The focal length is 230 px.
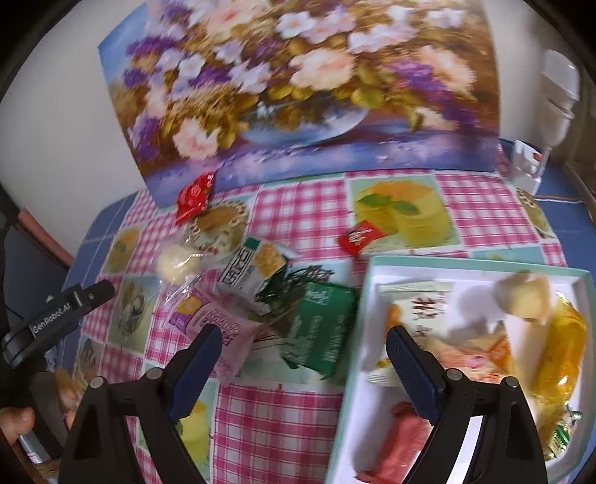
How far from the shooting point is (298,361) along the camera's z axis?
0.523 ft

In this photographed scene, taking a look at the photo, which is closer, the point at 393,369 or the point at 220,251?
the point at 393,369

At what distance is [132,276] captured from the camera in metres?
0.30

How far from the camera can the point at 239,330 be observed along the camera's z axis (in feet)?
0.59

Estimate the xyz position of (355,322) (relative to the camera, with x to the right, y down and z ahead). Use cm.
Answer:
(4.2, 4.8, 17.4)

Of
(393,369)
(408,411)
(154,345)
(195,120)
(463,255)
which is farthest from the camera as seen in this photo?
(195,120)

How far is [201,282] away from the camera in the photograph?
25.8cm

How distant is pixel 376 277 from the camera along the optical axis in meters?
0.20

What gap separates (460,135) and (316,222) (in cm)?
23.2

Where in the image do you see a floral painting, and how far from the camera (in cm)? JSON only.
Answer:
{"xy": [298, 86], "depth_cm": 21.7}

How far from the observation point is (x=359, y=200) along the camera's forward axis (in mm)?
261

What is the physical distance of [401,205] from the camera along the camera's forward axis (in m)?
0.24

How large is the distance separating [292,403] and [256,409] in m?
0.03

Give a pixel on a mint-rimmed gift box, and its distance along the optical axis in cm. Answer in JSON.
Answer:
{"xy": [466, 263], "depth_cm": 16.4}

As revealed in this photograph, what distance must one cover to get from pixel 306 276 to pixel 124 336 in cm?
28.0

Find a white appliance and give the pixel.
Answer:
(559, 93)

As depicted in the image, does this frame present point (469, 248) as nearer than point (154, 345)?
Yes

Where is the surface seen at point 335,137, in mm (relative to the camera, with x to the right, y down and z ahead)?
(43, -159, 259)

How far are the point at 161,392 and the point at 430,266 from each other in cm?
20.3

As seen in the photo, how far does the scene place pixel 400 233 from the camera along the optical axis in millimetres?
223
